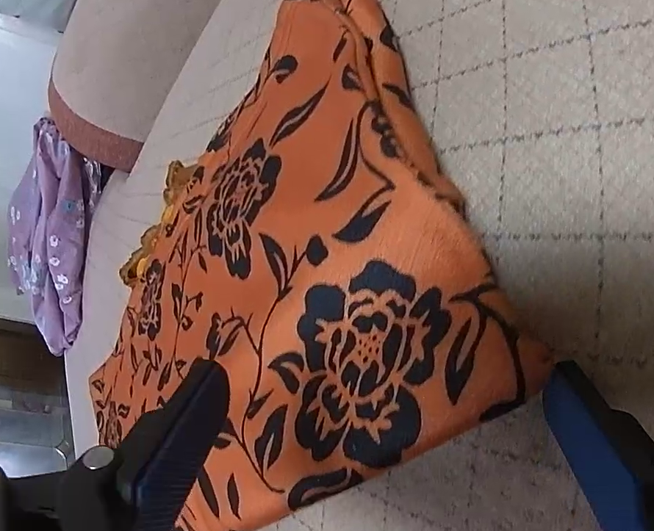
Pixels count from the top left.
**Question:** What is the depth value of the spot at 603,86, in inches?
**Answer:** 4.4 in

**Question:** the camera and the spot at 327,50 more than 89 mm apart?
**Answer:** Yes

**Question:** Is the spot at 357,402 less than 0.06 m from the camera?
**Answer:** No

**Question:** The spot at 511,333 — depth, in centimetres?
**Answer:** 10.6 cm

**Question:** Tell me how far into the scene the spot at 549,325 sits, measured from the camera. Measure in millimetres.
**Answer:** 119 mm

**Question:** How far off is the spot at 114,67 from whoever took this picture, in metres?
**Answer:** 0.599 m

